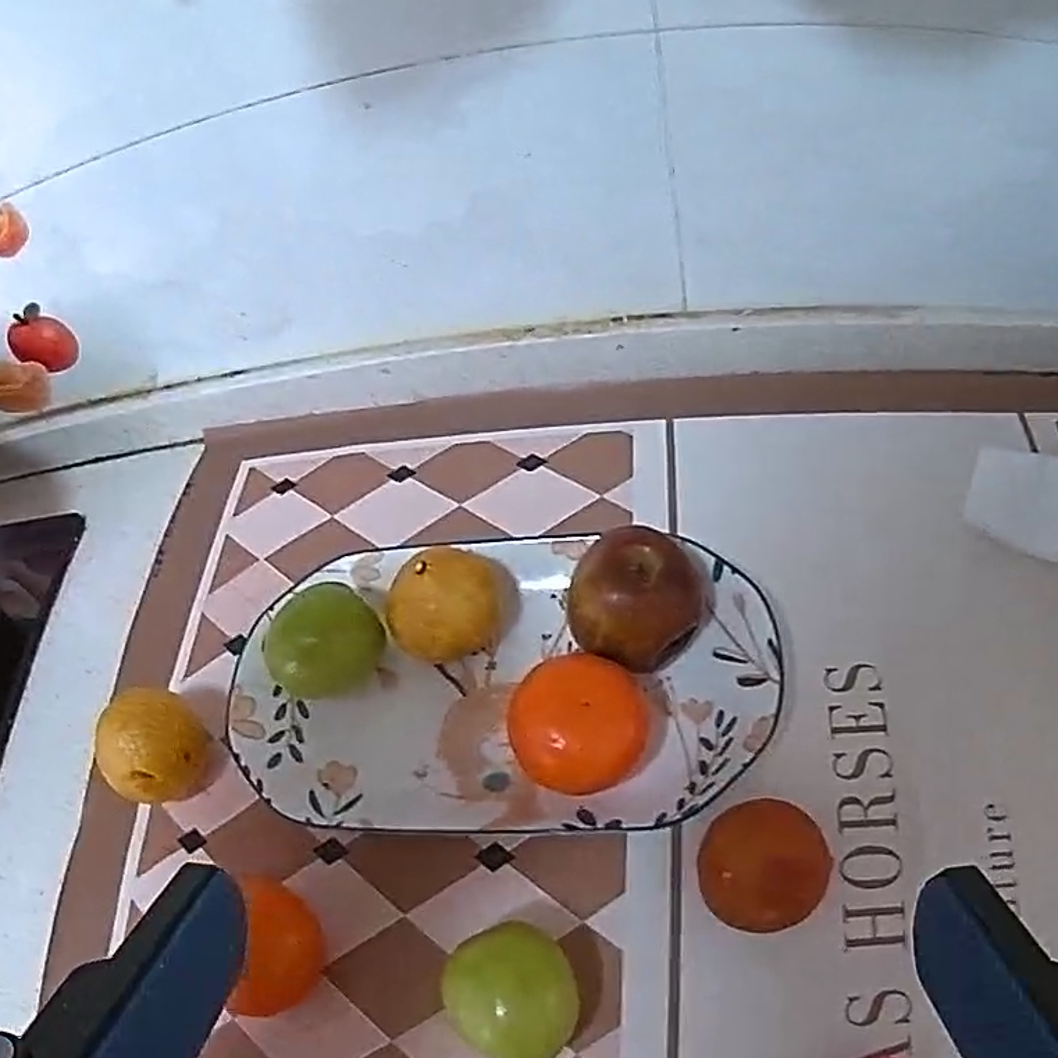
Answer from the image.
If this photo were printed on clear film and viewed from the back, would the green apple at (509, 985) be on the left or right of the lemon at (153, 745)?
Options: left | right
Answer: left
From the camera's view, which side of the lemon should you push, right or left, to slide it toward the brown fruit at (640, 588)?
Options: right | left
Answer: left
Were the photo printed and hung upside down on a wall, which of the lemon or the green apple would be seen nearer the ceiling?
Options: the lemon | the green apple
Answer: the green apple
